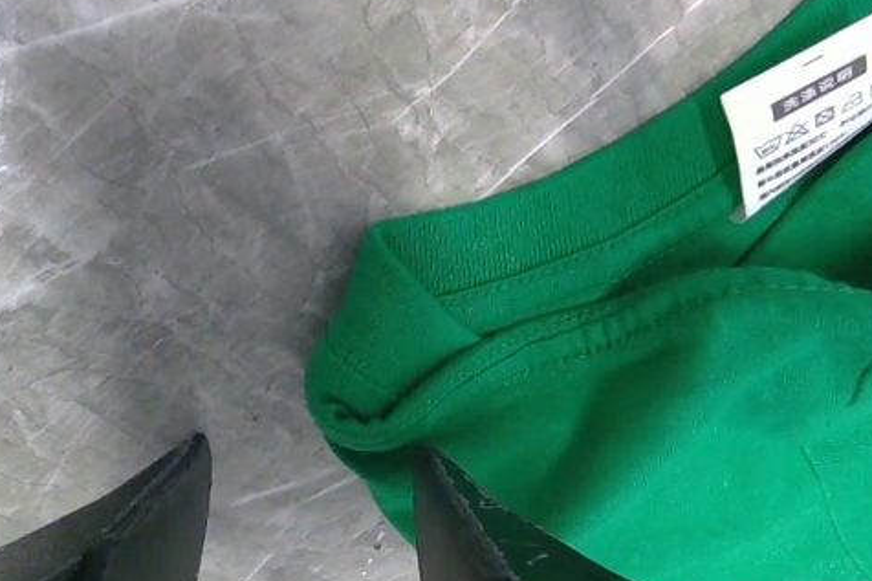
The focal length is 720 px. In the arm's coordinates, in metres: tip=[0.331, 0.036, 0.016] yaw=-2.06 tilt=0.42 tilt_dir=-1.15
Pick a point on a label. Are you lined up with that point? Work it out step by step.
Label: pixel (790, 116)
Spot straight below the gripper: (301, 436)
Gap right in the image: about 0.086 m
Gap up in the image: about 0.066 m
Image right, in the arm's axes = (cos(yaw), sin(yaw)) = (cos(-2.06), sin(-2.06)) = (-0.470, -0.883)
Image up, in the arm's axes = (-sin(yaw), cos(yaw)) = (0.883, -0.470)
Move = gap right * image right + gap up * image up = 0.086 * (-0.470, -0.883) + 0.066 * (0.883, -0.470) = (0.018, -0.107) m
Target = tip + move = (0.331, 0.036) + (0.018, -0.107) = (0.349, -0.071) m
Distance to move = sqrt(0.018^2 + (-0.107)^2) = 0.109 m
Lined up (within 0.02 m)? 0.109 >= 0.02, so no
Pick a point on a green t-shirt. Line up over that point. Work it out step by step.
Green t-shirt: pixel (684, 387)
Spot straight below the gripper: (301, 436)
Gap right in the image: about 0.067 m
Gap up in the image: about 0.021 m
Image right, in the arm's axes = (cos(yaw), sin(yaw)) = (cos(-2.06), sin(-2.06)) = (-0.470, -0.883)
Image up, in the arm's axes = (-sin(yaw), cos(yaw)) = (0.883, -0.470)
Move = gap right * image right + gap up * image up = 0.067 * (-0.470, -0.883) + 0.021 * (0.883, -0.470) = (-0.013, -0.069) m
Target = tip + move = (0.331, 0.036) + (-0.013, -0.069) = (0.318, -0.033) m
Distance to move = sqrt((-0.013)^2 + (-0.069)^2) = 0.070 m
Lined up to begin with (within 0.02 m)? 0.070 >= 0.02, so no
